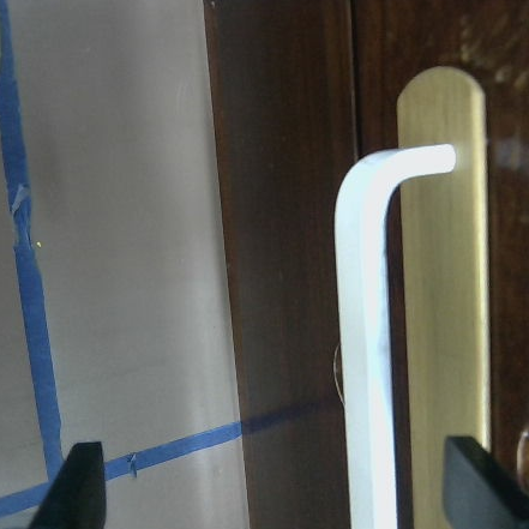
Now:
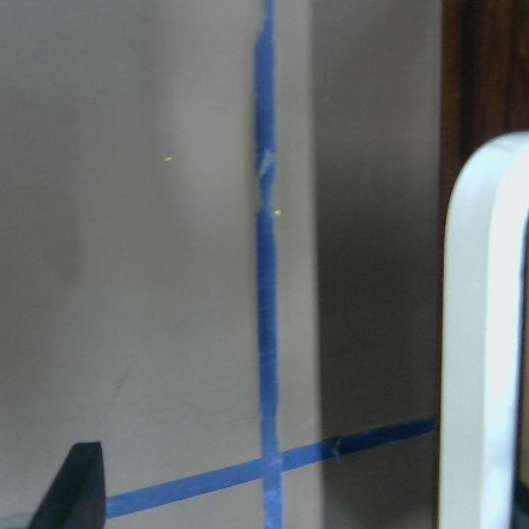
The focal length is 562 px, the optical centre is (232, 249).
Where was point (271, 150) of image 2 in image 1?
[24, 184]
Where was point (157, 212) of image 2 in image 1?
out of view
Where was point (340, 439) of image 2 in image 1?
[135, 456]
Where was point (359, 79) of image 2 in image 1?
[116, 110]
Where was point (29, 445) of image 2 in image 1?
out of view
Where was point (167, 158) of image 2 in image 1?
out of view
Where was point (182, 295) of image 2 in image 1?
out of view
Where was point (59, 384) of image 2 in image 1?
out of view
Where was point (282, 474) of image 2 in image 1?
hidden
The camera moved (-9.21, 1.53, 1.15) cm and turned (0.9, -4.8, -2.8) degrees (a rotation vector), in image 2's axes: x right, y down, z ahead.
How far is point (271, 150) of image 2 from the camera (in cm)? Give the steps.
Match in image 1: (24, 184)
Lens distortion: small
With the camera's turn undone = (24, 184) rotated by (-0.9, 4.8, 2.8) degrees = (79, 186)
Parallax in x = 79 - 271 = -192 px
Pixels from centre = 79 - 232 = -153 px
Depth = (focal length × move right - pixels from centre × move ahead) / parallax = (562 × (-9.21) - (-153) × 1.15) / (-192) = (-5176.02 - (-175.95)) / (-192) = -5000.07 / (-192) = 26.0 cm
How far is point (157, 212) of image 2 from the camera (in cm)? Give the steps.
Match in image 1: out of view, so can't triangulate
Depth by eye ≈ 24.4 cm
